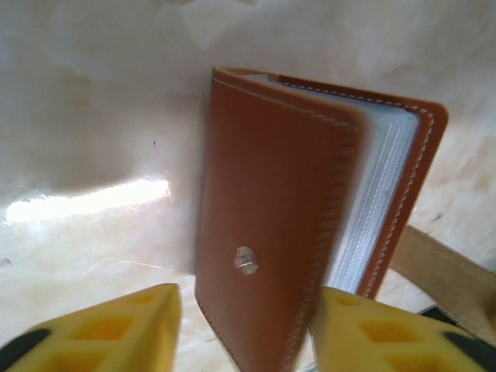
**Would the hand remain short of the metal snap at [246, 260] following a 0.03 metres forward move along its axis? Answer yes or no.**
No.

